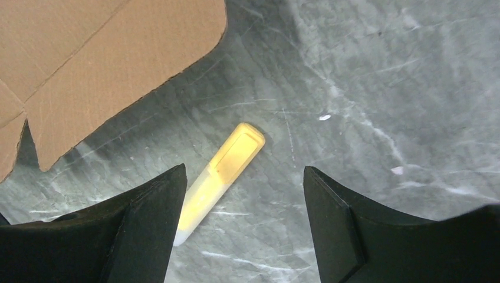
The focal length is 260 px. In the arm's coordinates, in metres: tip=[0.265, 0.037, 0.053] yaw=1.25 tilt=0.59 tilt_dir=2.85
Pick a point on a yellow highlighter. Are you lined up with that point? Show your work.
Yellow highlighter: at (245, 141)
Going straight down, the gripper lands at: (247, 152)
Error right in the image ~ -0.002 m
Error up in the image ~ 0.008 m
Image right, in the arm's axes = (cos(yaw), sin(yaw)) = (cos(1.25), sin(1.25)) = (0.315, 0.949)
Image up, in the arm's axes = (-sin(yaw), cos(yaw)) = (-0.949, 0.315)
Move = error right * image right + error up * image up = -0.002 * (0.315, 0.949) + 0.008 * (-0.949, 0.315) = (-0.008, 0.001) m
New position = tip + move = (0.265, 0.037) + (-0.008, 0.001) = (0.257, 0.038) m
Length of the move = sqrt((-0.008)**2 + 0.001**2) = 0.008 m
Lined up (within 0.02 m)? 0.008 < 0.02, so yes
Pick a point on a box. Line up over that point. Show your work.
Box: at (92, 51)
Going straight down, the gripper lands at: (247, 152)
Error right in the image ~ -0.083 m
Error up in the image ~ 0.067 m
Image right, in the arm's axes = (cos(yaw), sin(yaw)) = (cos(1.25), sin(1.25)) = (0.315, 0.949)
Image up, in the arm's axes = (-sin(yaw), cos(yaw)) = (-0.949, 0.315)
Move = error right * image right + error up * image up = -0.083 * (0.315, 0.949) + 0.067 * (-0.949, 0.315) = (-0.090, -0.058) m
New position = tip + move = (0.265, 0.037) + (-0.090, -0.058) = (0.175, -0.021) m
Length of the move = sqrt((-0.090)**2 + (-0.058)**2) = 0.107 m
Already lined up (within 0.02 m)? 0.107 >= 0.02, so no
